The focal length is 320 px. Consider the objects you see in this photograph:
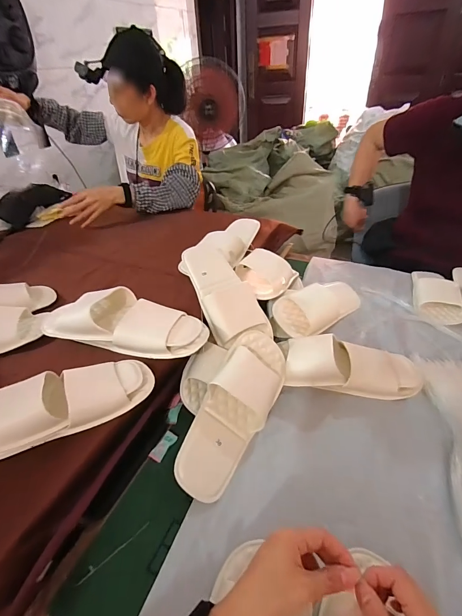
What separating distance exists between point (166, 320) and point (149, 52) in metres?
0.95

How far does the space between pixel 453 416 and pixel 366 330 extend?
9.04 inches

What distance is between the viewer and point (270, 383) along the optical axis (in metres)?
0.53

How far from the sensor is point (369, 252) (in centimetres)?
120.0

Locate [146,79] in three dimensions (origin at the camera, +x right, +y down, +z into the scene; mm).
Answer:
(-279, -752, 1045)

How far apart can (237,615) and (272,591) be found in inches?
1.39

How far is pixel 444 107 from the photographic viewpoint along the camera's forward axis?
0.83 meters

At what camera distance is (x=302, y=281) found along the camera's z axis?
85.2cm

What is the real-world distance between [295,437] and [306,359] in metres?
0.13

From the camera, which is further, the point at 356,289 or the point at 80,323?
the point at 356,289

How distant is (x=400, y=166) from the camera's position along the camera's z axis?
1.90m

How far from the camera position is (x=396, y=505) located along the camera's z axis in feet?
1.38

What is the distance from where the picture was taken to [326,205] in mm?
1614

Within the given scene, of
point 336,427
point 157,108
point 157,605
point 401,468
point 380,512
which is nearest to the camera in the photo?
point 157,605

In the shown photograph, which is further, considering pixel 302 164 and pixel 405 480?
pixel 302 164

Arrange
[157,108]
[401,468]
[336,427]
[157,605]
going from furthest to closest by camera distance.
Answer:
1. [157,108]
2. [336,427]
3. [401,468]
4. [157,605]

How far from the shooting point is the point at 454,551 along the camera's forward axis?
0.37 metres

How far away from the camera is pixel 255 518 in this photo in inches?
16.53

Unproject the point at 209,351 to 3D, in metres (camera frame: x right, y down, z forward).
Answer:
(-0.039, 0.079, 0.569)

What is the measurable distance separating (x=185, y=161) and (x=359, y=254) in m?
0.76

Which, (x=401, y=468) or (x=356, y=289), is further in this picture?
(x=356, y=289)

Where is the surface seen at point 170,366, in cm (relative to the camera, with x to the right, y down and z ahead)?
(-10.1, 9.8, 52.9)

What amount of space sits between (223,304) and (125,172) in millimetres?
969
